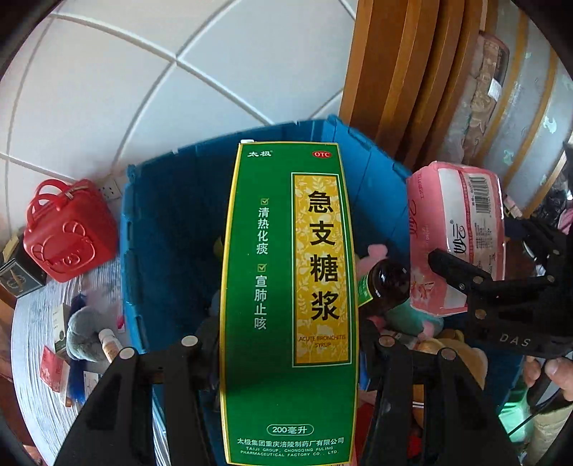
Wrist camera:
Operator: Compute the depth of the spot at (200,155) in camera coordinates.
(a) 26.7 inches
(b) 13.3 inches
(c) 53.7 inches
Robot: b
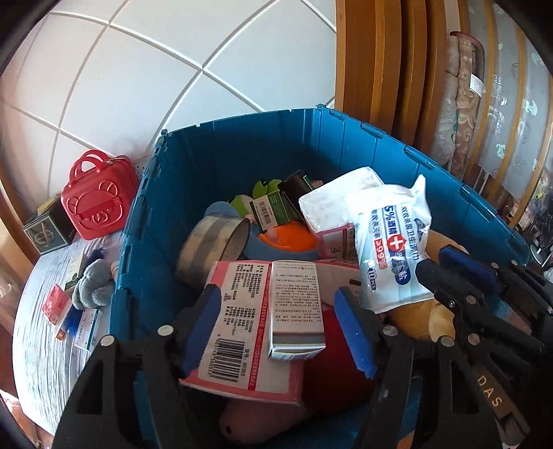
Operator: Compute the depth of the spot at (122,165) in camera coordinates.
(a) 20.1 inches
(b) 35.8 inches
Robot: a
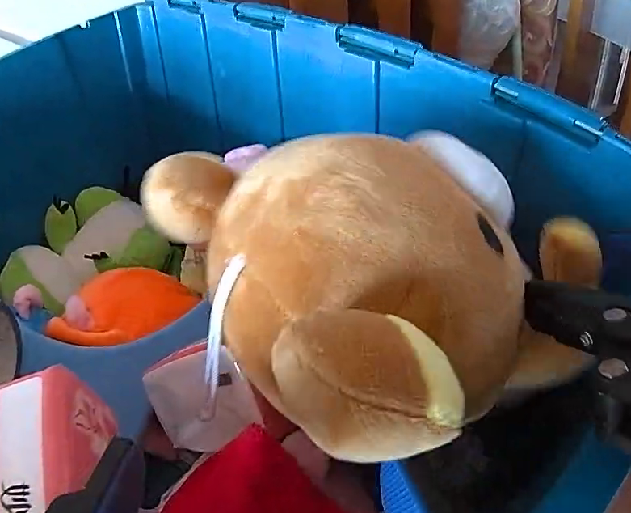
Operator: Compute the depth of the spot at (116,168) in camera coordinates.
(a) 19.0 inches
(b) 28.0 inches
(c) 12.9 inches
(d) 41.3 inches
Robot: a
